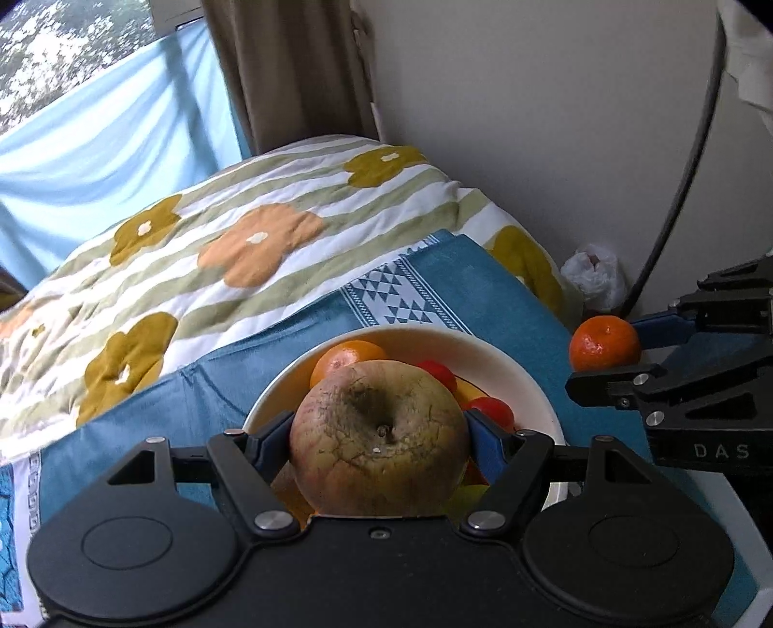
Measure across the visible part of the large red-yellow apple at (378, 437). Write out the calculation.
Physical size ≈ 6.4 cm
Opposite edges: (290, 437), (468, 439)
Size in the image = √((468 - 290)² + (439 - 437)²) = 178 px
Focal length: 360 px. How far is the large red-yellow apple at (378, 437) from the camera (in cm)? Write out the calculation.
Distance from the camera = focal length × physical size / size in the image = 360 × 6.4 / 178 = 12.9 cm
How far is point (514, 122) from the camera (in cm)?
72.3
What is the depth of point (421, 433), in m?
0.12
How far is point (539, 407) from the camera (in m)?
0.21
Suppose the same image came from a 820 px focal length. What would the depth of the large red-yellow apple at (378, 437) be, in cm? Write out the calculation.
Distance from the camera = focal length × physical size / size in the image = 820 × 6.4 / 178 = 29.5 cm
